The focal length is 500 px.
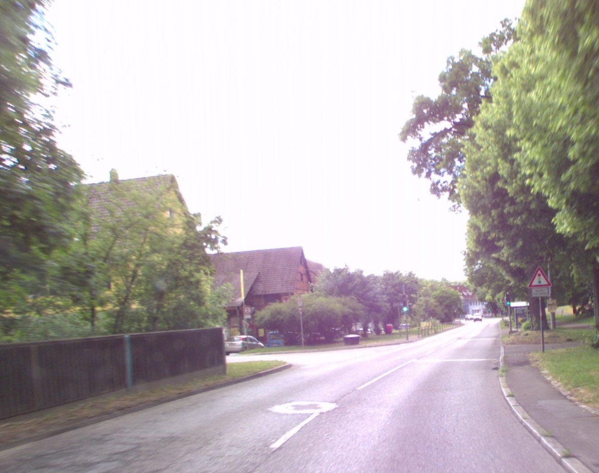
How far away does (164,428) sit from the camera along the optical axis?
7.45 meters

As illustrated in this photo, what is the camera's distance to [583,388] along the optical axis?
8.22 metres

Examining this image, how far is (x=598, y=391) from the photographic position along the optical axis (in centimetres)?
779

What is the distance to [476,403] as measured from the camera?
834 cm

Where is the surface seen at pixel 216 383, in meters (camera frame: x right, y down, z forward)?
(-1.90, 3.48, 11.99)

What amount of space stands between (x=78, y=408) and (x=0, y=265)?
2.78m

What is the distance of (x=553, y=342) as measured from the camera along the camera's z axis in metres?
23.2

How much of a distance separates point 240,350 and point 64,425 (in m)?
29.7

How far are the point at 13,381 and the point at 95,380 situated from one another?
1689 millimetres

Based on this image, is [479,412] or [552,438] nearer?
[552,438]

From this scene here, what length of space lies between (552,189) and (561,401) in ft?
11.5

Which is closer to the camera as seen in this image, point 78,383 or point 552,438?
point 552,438

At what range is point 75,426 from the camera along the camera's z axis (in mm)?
7576

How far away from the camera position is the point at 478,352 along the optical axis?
874 inches

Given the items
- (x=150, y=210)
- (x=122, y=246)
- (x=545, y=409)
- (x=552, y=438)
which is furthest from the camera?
(x=122, y=246)

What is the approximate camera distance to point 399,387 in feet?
36.4

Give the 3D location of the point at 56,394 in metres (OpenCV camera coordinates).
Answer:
(-3.62, 2.41, 8.04)

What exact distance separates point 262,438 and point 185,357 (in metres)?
5.74

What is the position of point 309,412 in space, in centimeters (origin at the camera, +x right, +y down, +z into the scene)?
(18, 294, 825)

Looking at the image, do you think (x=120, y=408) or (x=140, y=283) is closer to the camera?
(x=120, y=408)

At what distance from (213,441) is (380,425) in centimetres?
236

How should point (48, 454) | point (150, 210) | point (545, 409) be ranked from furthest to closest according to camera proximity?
point (150, 210) > point (545, 409) > point (48, 454)

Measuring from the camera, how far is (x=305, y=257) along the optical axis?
62381 millimetres
